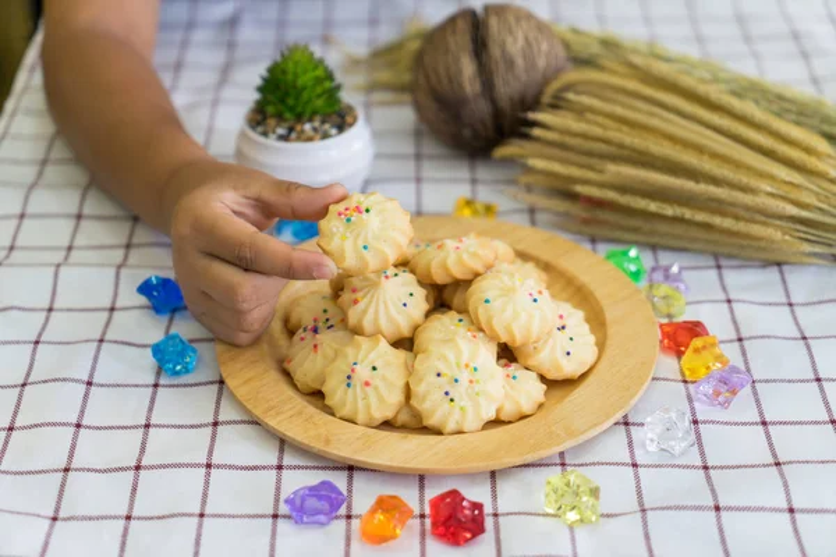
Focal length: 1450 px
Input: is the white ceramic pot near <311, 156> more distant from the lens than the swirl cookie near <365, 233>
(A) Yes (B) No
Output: A
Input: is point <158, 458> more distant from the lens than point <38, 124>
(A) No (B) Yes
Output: A
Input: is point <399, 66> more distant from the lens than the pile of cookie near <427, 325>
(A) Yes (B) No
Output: A
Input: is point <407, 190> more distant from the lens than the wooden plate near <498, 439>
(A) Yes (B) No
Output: A
